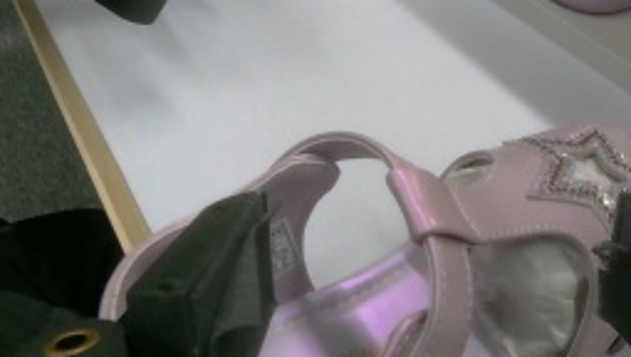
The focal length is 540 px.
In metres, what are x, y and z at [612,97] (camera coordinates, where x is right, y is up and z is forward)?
(0.138, 0.038, 0.233)

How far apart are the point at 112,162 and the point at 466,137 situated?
0.457 feet

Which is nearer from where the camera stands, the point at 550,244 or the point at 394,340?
the point at 394,340

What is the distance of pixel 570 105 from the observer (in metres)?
0.230

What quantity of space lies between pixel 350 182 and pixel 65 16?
17.1 centimetres

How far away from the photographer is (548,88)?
24.0cm

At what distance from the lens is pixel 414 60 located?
25.4 cm

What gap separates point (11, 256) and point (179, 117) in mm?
191

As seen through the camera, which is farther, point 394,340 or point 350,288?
point 350,288

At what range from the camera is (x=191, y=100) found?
23.6 cm

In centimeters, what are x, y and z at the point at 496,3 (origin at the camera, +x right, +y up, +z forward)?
(10.0, 9.7, 28.9)

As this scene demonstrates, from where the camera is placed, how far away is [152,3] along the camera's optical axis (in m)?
0.213

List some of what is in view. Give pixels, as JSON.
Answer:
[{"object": "sandal", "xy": [412, 301]}]

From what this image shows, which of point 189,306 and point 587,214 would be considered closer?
point 189,306

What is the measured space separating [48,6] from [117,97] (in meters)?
0.084

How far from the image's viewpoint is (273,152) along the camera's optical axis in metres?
0.215

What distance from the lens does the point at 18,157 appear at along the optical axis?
1029 millimetres

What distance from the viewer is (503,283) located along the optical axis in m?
0.131
